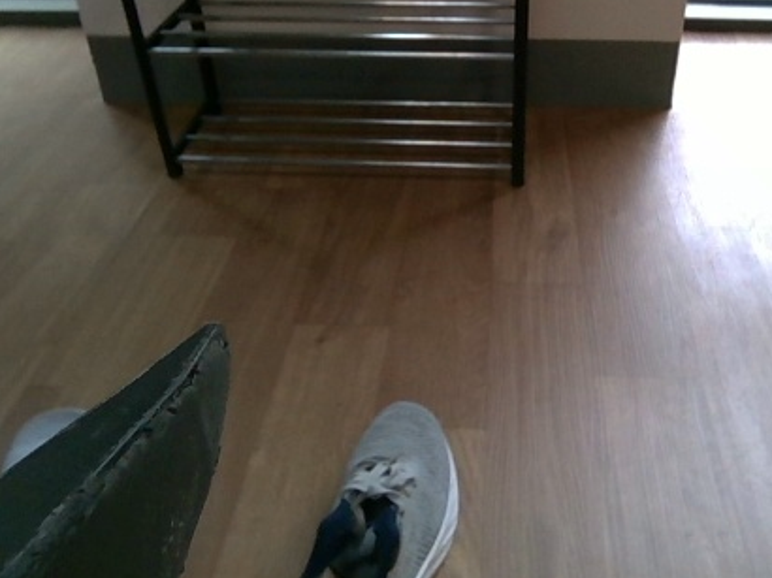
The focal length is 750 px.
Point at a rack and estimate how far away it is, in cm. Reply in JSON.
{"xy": [302, 145], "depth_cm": 112.1}
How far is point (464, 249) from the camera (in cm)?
91.3
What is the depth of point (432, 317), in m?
0.81
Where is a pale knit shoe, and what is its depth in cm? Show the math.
Location: (386, 533)
Endpoints: (334, 508), (444, 558)
Span in pixels = sqrt((444 - 334)^2 + (558 - 508)^2) = 121 px
Physical span: about 9.0 cm
Distance from the camera = focal length * physical span / span in pixels = 750 * 9.0 / 121 = 55.8 cm
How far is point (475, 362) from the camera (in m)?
0.76
